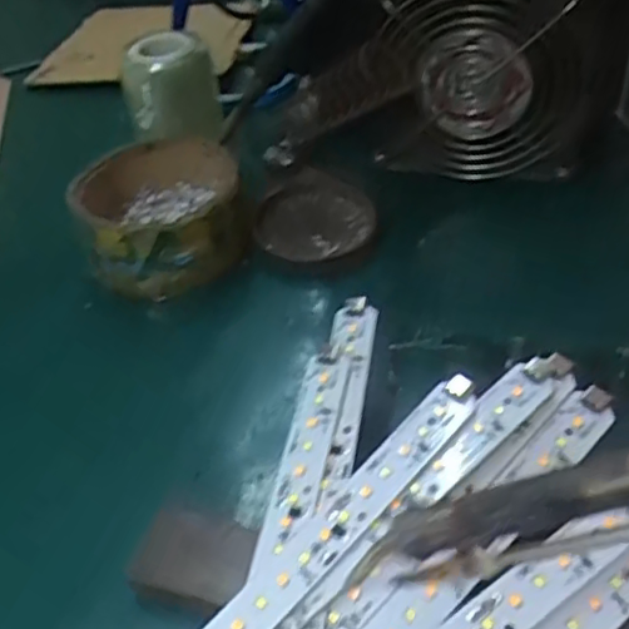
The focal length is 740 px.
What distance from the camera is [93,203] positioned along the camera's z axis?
37.8cm

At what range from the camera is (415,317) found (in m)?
0.357

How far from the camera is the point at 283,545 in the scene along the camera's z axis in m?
0.253

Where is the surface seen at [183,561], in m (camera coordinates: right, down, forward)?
(-0.046, 0.087, 0.259)

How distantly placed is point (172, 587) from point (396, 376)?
0.434 feet

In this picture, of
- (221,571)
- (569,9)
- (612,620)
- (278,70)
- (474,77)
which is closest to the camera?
(612,620)

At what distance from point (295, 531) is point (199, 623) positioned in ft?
0.140

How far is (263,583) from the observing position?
243 mm

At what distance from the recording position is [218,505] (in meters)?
0.282

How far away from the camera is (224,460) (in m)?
0.303

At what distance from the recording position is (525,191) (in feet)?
1.354

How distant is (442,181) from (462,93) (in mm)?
56

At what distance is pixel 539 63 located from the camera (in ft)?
1.155

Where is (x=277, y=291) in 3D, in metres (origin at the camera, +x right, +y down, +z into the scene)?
(-0.018, -0.012, 0.370)

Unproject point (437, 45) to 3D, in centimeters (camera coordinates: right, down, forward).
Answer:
(5.9, -12.8, 35.6)

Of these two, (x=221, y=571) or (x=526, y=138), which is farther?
(x=526, y=138)

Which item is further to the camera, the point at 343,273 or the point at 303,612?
the point at 343,273

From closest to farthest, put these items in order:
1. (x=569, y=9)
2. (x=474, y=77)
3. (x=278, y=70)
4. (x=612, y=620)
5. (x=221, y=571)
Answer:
(x=612, y=620), (x=221, y=571), (x=569, y=9), (x=474, y=77), (x=278, y=70)

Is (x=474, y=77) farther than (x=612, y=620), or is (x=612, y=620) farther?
(x=474, y=77)

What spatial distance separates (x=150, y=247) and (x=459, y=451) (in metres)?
0.179

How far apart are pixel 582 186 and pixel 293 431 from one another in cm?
22.9

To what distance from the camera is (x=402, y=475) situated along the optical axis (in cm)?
25.6

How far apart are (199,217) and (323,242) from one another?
0.218 feet
